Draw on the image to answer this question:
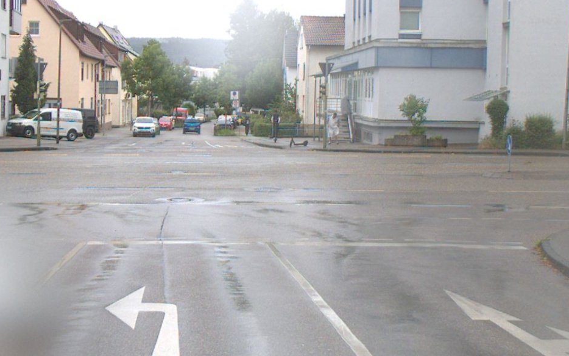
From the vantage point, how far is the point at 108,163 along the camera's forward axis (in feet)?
116

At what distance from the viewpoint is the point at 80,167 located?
113 feet

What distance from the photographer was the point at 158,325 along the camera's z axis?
8250 millimetres

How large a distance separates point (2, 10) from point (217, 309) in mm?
50559

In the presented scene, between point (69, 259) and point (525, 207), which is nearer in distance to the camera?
point (69, 259)

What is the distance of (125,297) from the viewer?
32.3ft

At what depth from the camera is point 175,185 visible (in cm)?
2859

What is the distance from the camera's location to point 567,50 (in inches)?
1783

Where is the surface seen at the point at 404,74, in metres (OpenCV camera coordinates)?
(6.04, -5.00, 50.28)

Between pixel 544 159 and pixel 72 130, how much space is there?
104ft

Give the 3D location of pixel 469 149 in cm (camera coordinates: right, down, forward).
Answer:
(784, -115, 4263)

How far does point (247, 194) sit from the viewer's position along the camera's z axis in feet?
86.3

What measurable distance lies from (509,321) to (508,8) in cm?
3965

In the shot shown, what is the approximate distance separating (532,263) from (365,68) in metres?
43.1

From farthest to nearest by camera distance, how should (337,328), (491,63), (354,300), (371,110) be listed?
(371,110), (491,63), (354,300), (337,328)

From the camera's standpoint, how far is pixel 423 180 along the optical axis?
30475 mm

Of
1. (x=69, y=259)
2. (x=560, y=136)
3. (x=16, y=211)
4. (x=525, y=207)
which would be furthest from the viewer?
(x=560, y=136)

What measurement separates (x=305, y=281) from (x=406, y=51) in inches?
1578

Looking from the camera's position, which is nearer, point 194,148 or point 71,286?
point 71,286

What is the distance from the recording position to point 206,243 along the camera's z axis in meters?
15.1

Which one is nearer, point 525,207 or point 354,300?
point 354,300

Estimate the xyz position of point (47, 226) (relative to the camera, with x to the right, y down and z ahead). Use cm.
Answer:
(-448, 88, 1834)

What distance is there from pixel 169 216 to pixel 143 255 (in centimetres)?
751
